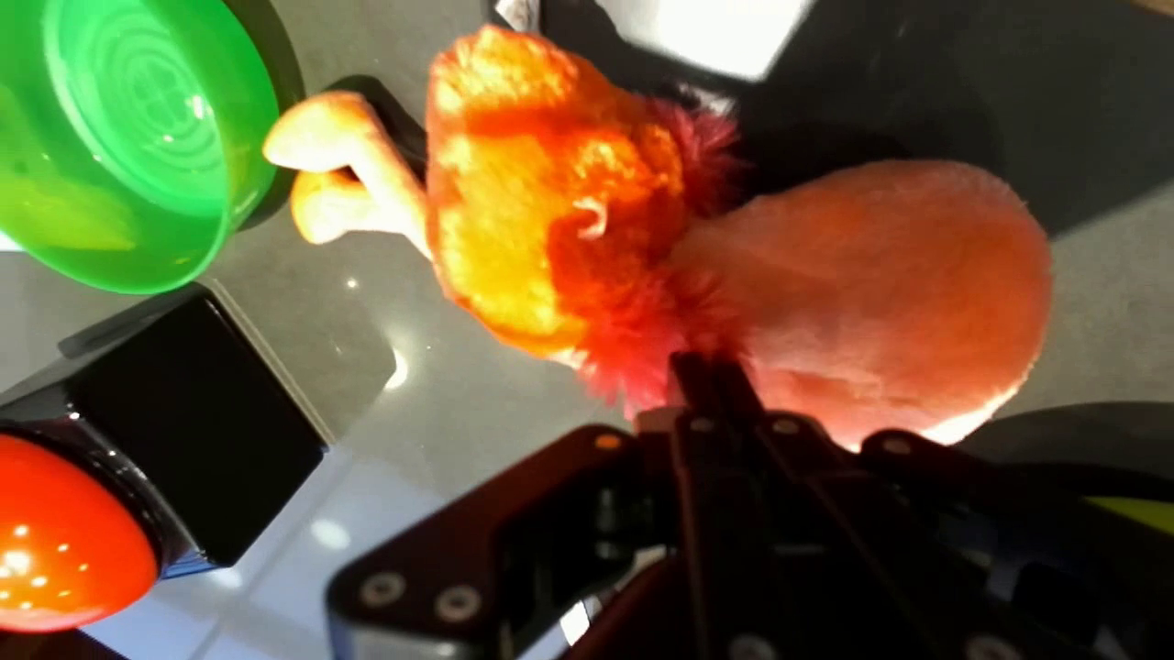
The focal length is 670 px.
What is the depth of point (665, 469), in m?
0.12
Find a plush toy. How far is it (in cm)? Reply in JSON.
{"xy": [862, 282], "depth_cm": 16.1}
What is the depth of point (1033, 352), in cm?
16.7
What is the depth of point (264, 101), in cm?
22.5
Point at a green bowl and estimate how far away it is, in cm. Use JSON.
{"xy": [136, 88], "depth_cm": 24.7}
